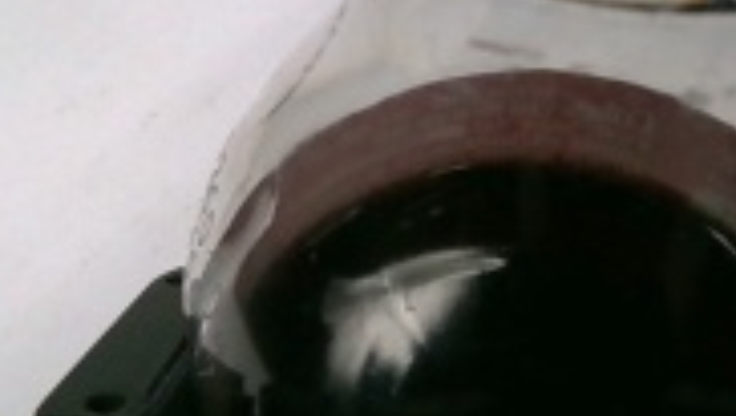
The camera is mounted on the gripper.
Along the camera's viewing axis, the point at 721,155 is 63 millimeters out.
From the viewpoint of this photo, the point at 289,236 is 74 millimeters away.
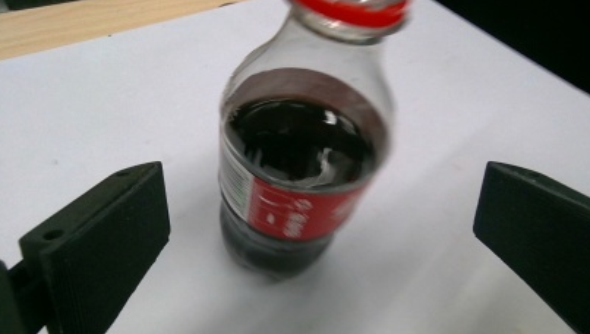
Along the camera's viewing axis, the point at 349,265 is 186 millimeters out.
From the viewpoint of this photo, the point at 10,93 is 212 millimeters away.
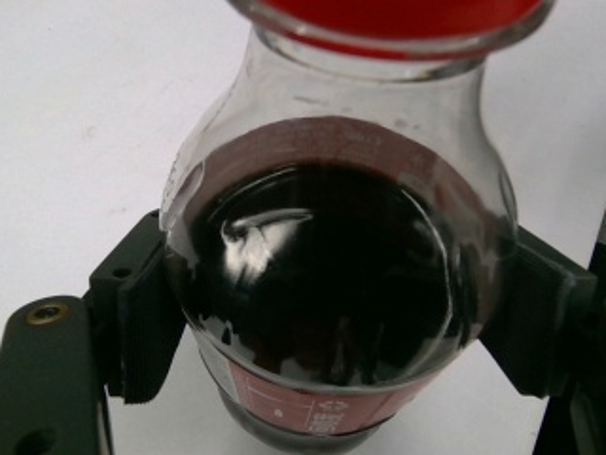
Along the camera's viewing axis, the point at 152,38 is 294 millimeters out.
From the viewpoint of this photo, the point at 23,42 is 282 millimeters away.
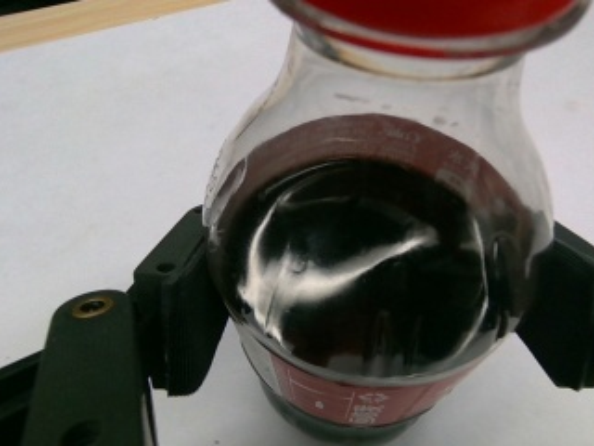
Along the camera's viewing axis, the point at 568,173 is 206 millimeters out.
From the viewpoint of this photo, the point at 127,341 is 63 millimeters away.
